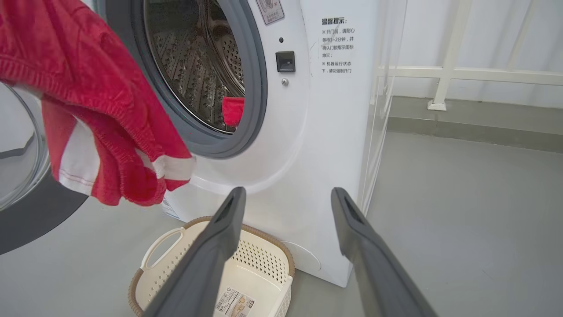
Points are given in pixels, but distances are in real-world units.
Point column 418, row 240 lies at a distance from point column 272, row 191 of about 408 mm.
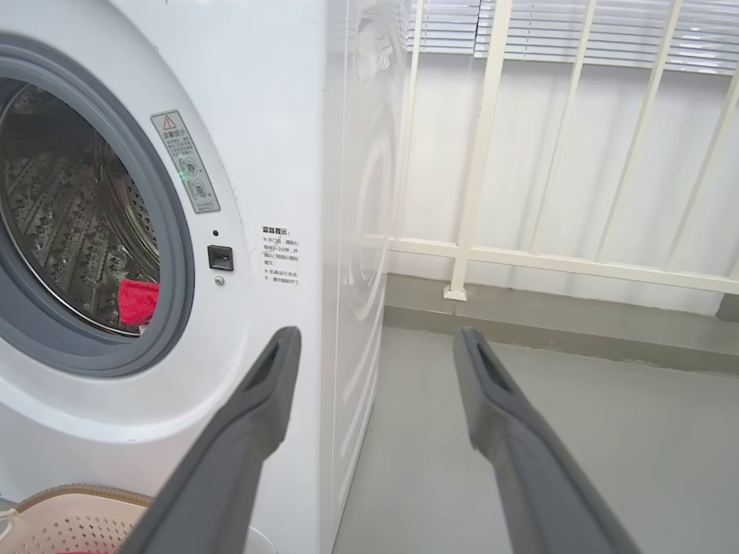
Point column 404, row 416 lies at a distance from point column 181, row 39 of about 721 mm.
